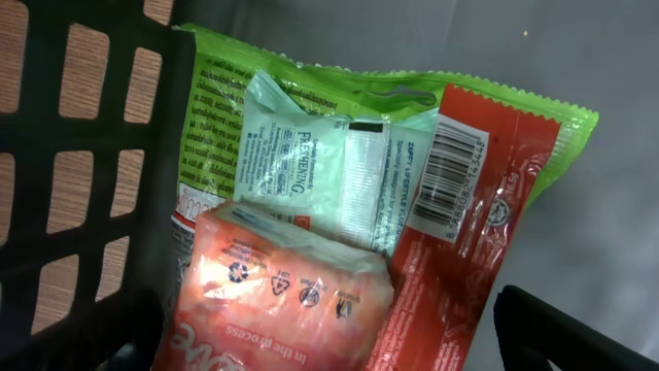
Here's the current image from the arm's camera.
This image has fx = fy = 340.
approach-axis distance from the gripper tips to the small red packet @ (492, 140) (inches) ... 1.1
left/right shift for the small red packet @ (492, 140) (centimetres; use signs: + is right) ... 5.1
